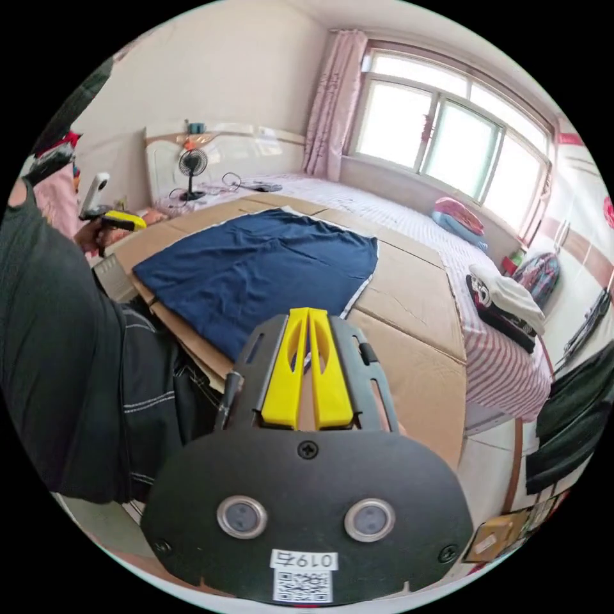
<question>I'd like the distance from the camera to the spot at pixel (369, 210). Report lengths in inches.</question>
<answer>The camera is 47.0 inches from the spot at pixel (369, 210).</answer>
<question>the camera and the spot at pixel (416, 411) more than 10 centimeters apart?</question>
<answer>Yes.</answer>
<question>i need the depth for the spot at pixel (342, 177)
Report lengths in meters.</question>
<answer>It's roughly 2.011 meters from the lens.</answer>
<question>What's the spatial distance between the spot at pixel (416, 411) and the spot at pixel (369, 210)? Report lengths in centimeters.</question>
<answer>The distance is about 136.6 centimeters.</answer>
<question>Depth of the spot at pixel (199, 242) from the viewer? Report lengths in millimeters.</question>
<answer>Its depth is about 475 millimeters.</answer>
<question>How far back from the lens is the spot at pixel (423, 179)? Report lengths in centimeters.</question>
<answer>It's 158.8 centimeters away.</answer>
